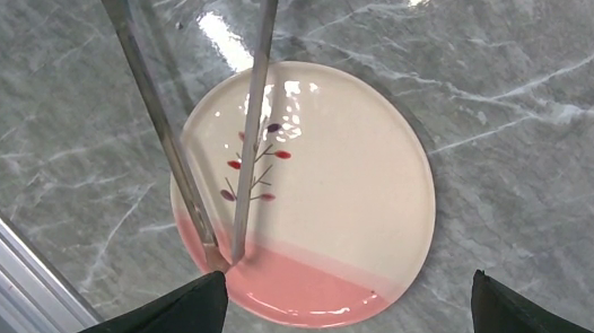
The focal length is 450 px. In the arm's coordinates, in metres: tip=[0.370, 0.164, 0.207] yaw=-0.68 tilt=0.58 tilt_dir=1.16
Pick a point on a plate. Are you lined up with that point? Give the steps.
Plate: at (344, 204)
Spot straight below the gripper: (400, 175)
Error right in the image ≈ -0.042 m
Error up in the image ≈ -0.025 m
Image right, in the arm's axes = (cos(yaw), sin(yaw)) = (cos(-0.68), sin(-0.68)) = (0.778, -0.629)
Image up, in the arm's axes = (-sin(yaw), cos(yaw)) = (0.629, 0.778)
Move = error right × image right + error up × image up = -0.042 × (0.778, -0.629) + (-0.025) × (0.629, 0.778) = (-0.048, 0.007) m
New position = tip + move = (0.370, 0.164) + (-0.048, 0.007) = (0.322, 0.171) m
Distance to move = √((-0.048)² + 0.007²) = 0.049 m
Lined up (within 0.02 m)? 0.049 ≥ 0.02, so no
